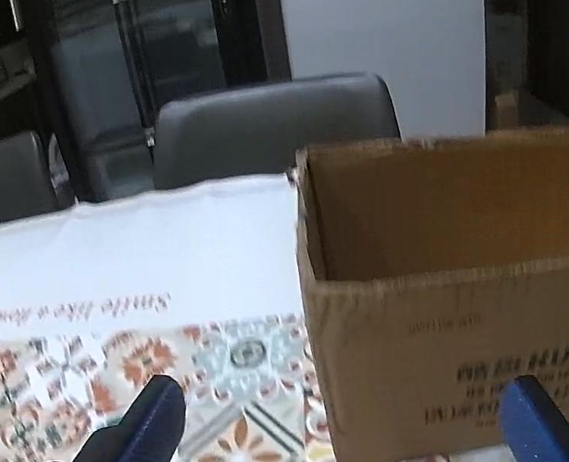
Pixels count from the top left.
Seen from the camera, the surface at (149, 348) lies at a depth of 40 cm.
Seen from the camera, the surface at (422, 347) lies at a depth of 20 cm.
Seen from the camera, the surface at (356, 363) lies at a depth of 20 cm.
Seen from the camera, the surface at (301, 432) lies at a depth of 30 cm.
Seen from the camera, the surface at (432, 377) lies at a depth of 21 cm.
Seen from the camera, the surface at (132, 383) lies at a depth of 36 cm.
